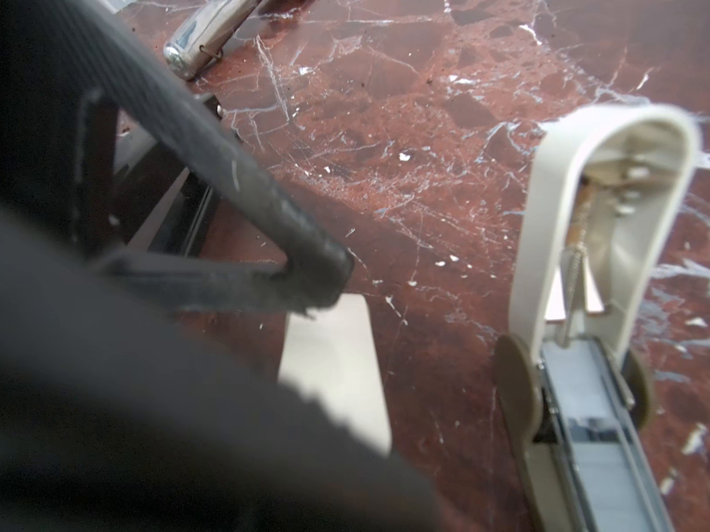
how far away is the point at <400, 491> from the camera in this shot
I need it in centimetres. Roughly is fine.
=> approx. 7 centimetres
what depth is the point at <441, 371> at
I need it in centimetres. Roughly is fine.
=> approx. 11 centimetres
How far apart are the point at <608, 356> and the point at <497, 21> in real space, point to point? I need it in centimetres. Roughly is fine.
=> approx. 23 centimetres
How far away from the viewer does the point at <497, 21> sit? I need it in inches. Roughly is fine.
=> approx. 9 inches
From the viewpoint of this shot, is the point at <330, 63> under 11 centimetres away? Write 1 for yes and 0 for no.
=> 0
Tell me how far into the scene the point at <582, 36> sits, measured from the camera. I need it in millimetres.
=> approx. 205 millimetres
